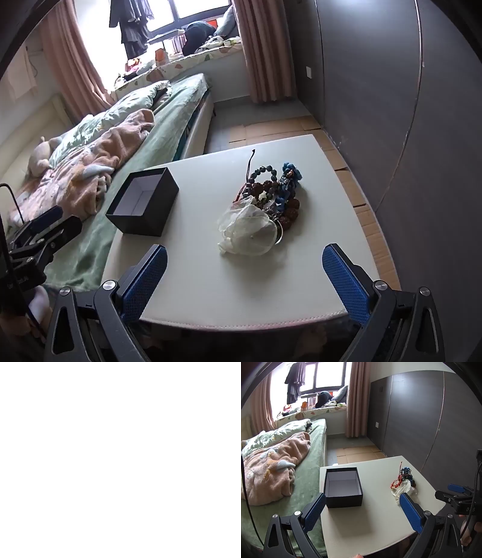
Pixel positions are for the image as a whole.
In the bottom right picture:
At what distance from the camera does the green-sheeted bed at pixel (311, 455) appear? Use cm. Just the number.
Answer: 45.6
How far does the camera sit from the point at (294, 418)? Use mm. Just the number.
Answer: 1175
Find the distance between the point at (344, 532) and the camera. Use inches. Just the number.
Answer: 7.4
